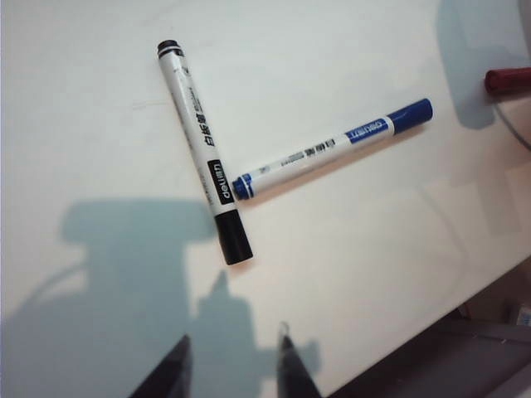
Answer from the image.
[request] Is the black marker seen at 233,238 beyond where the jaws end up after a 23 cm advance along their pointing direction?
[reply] no
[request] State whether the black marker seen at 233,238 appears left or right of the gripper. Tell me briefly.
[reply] From what I can see, left.
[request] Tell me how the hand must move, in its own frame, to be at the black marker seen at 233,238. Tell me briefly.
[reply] Shift 1.5 cm left, 4.8 cm down and 11.8 cm forward.
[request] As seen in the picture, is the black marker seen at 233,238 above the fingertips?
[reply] Yes.
